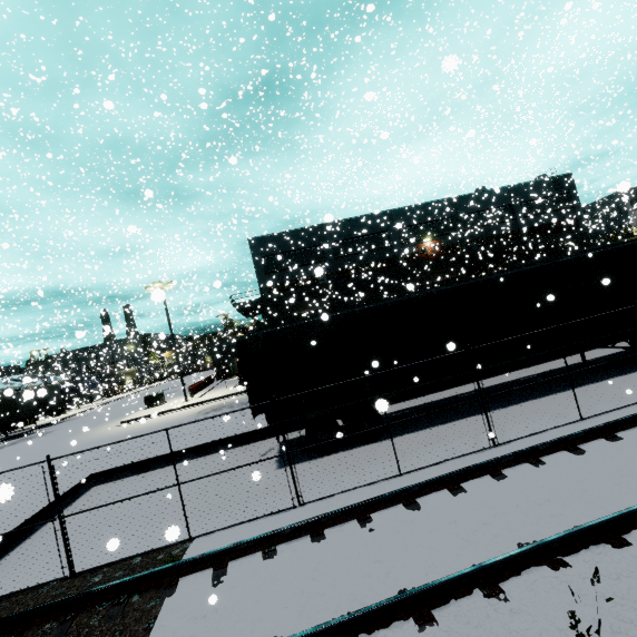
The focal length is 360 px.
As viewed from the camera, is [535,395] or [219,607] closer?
[219,607]

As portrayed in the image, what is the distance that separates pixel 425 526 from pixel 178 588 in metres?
3.59

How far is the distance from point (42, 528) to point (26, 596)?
5.04 meters

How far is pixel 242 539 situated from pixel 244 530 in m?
0.40

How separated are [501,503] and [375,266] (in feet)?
122

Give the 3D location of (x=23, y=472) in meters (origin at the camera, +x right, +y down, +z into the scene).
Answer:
(-14.42, 7.52, 17.41)

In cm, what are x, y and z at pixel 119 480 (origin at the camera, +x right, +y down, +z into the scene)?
(-717, 582, 1287)

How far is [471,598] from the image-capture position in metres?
3.70

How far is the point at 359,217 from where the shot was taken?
1624 inches

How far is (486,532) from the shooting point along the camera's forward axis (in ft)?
15.4

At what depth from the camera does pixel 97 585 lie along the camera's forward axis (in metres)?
5.62

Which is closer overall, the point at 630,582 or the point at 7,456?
the point at 630,582

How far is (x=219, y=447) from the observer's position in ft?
46.5

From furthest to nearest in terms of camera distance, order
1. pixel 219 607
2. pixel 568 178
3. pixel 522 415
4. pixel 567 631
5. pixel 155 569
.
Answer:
pixel 568 178 > pixel 522 415 > pixel 155 569 > pixel 219 607 > pixel 567 631

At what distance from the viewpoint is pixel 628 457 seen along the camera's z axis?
5.67 metres

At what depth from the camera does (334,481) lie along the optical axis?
768 centimetres

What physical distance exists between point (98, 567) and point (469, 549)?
246 inches

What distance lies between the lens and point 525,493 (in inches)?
210

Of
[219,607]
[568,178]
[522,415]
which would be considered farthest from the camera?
[568,178]

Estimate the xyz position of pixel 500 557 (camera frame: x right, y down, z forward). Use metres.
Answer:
(1.97, 2.58, 3.92)

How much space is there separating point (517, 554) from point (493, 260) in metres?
44.4

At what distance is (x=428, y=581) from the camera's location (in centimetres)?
405

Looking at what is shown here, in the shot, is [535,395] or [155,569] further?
[535,395]
